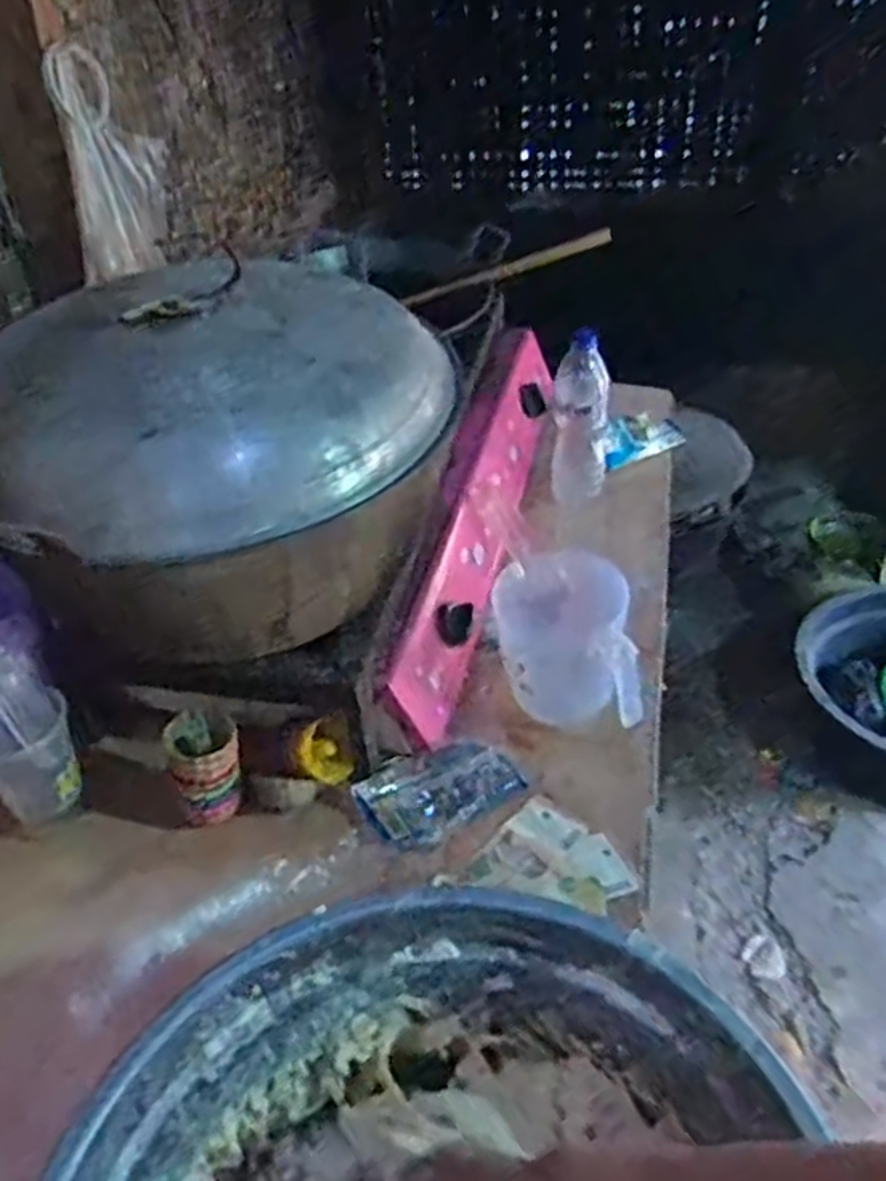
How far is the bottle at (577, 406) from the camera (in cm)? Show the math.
Opposite edges: (582, 328), (580, 504)
Physical size ~ 22.2 cm
Size in pixels = sqrt((582 - 580)**2 + (504 - 328)**2) = 176 px
Focal length ~ 930 px
Distance = focal length * physical size / size in pixels = 930 * 22.2 / 176 = 117.3 cm
